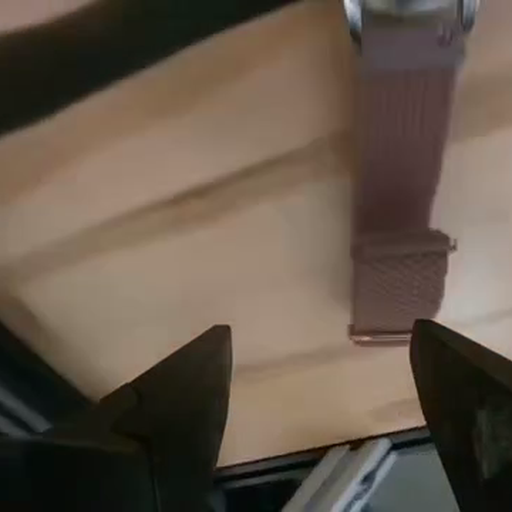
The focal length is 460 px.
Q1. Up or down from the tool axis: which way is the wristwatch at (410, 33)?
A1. up

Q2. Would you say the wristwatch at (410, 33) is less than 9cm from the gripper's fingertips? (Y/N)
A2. Y

